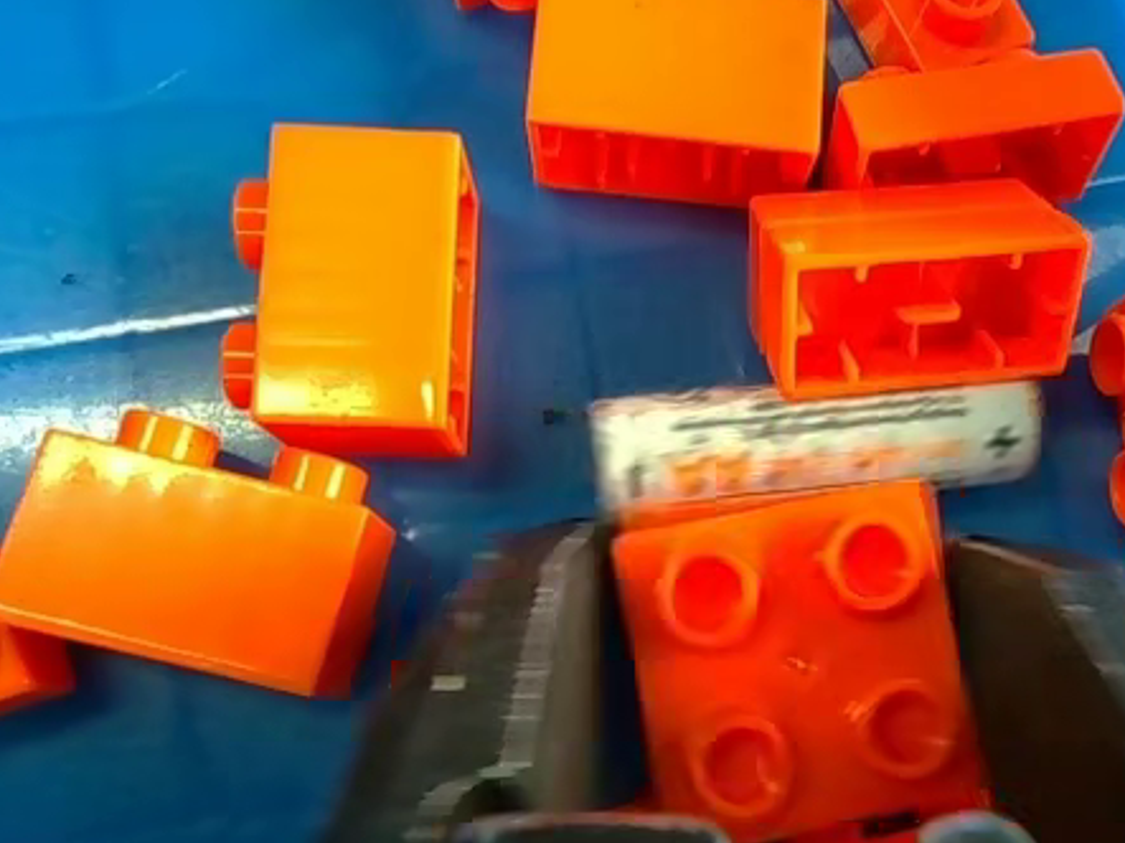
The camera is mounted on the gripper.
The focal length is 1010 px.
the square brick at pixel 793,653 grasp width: 3 centimeters
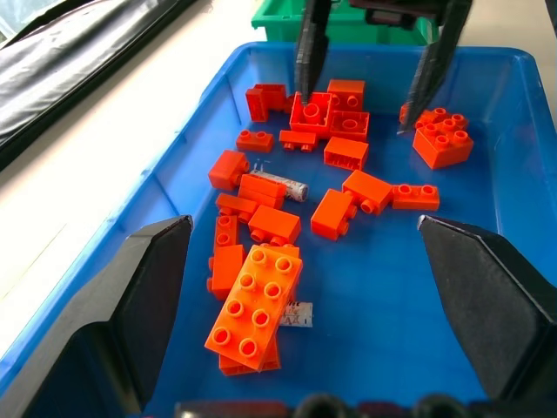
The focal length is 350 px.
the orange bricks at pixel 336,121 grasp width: 3 centimeters
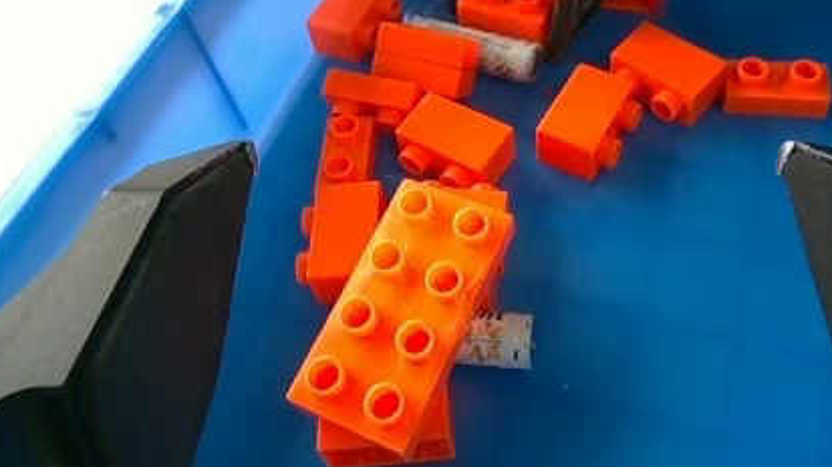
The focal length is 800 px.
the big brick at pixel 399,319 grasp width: 3 centimeters
